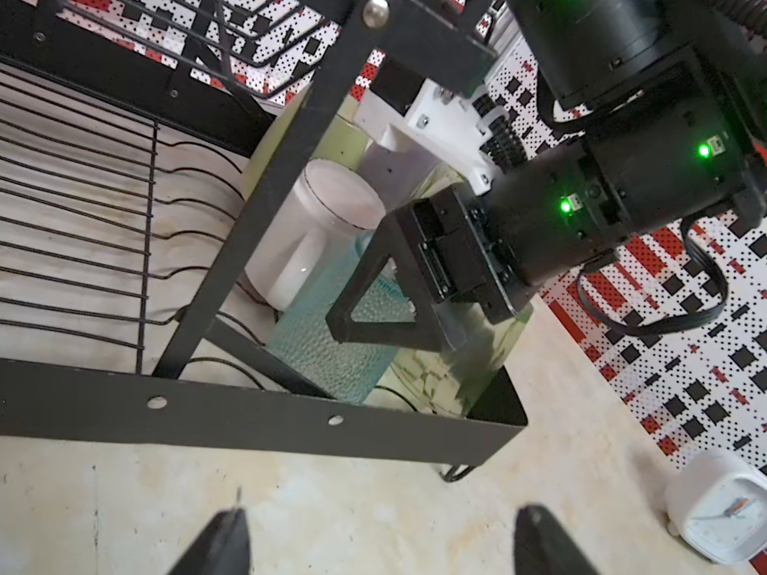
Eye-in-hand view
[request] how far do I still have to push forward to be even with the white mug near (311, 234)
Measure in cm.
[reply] 24.3cm.
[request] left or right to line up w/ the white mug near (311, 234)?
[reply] Left.
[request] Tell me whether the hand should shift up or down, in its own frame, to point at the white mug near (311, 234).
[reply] Down.
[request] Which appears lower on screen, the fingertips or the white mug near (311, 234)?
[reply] The fingertips.
